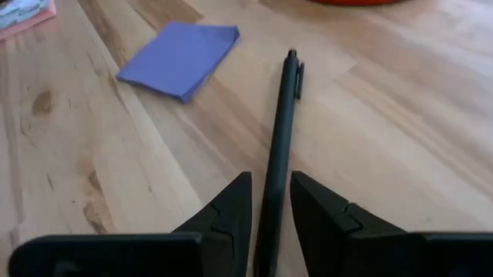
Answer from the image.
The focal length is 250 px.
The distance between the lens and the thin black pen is 12.8 centimetres.
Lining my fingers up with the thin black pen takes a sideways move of 0.3 centimetres right.
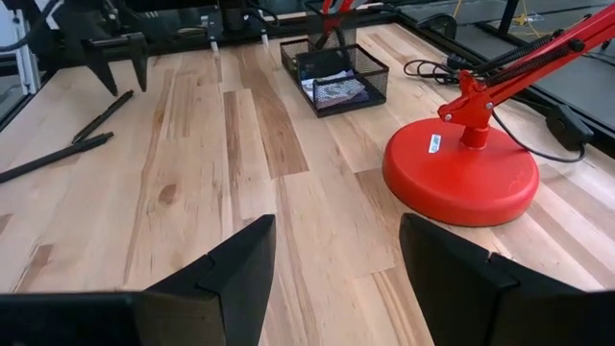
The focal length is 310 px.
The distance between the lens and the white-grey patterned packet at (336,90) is 42.7 centimetres.
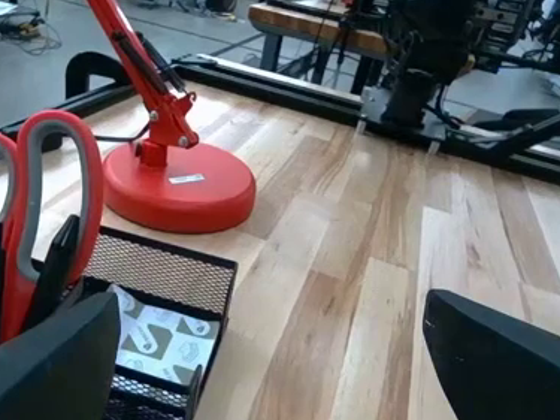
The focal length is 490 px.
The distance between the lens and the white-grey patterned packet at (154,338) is 29.3 centimetres.
